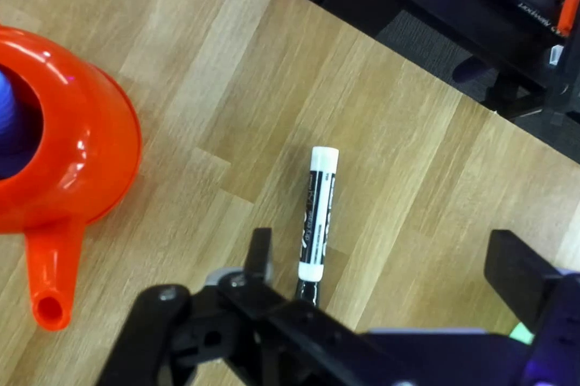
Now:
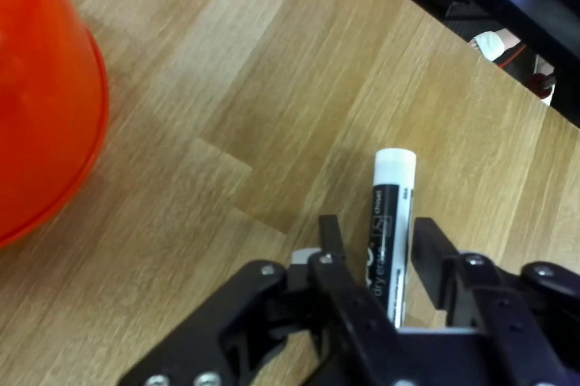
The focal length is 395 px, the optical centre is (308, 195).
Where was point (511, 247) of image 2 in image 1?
[417, 204]
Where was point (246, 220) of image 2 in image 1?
[228, 195]
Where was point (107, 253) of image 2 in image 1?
[151, 218]
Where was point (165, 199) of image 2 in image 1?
[180, 186]
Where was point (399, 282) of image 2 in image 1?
[320, 232]
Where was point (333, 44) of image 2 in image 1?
[284, 70]
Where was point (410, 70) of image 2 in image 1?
[344, 81]
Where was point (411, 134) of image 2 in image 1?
[343, 129]
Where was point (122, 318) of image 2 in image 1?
[163, 252]
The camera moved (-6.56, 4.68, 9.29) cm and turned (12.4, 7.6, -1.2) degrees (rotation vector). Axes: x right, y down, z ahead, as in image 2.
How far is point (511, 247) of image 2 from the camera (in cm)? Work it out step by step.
In image 1: (417, 204)
Lens distortion: small
With the camera's turn undone = (417, 204) rotated by (-12.4, -7.6, 1.2) degrees = (363, 292)
Parallax in x = 363 - 511 = -148 px
Pixels from centre = 363 - 308 = 55 px
Depth = (focal length * move right - pixels from centre * move ahead) / parallax = (395 * (-6.56) - 55 * 9.29) / (-148) = (-2591.2 - 510.95) / (-148) = -3102.15 / (-148) = 21.0 cm
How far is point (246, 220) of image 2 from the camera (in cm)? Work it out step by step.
In image 1: (228, 195)
Lens distortion: small
With the camera's turn undone = (228, 195) rotated by (-12.4, -7.6, 1.2) degrees = (168, 281)
Parallax in x = 168 - 246 = -78 px
Pixels from centre = 168 - 308 = -140 px
Depth = (focal length * move right - pixels from centre * move ahead) / parallax = (395 * (-6.56) - (-140) * 9.29) / (-78) = (-2591.2 - (-1300.6)) / (-78) = -1290.6 / (-78) = 16.5 cm
